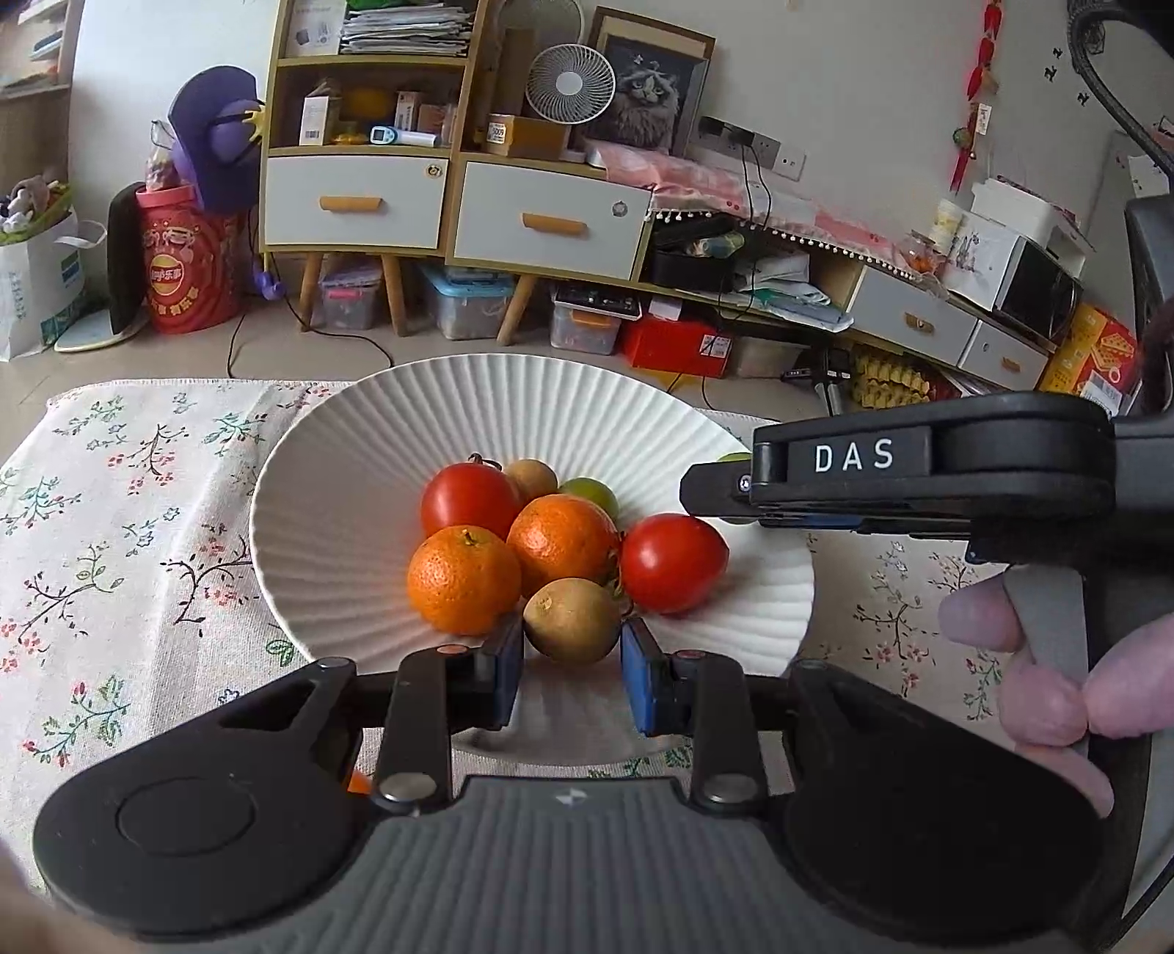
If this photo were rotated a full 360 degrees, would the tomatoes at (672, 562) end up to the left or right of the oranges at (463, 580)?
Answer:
right
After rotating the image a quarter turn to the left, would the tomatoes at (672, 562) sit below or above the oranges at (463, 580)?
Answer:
above
